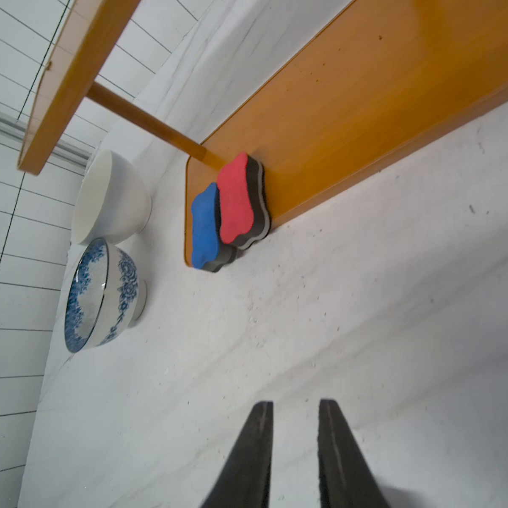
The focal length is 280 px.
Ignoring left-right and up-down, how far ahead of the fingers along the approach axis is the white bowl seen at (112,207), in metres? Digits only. 0.259
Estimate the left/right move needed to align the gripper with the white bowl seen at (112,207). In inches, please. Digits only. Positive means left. +8.6
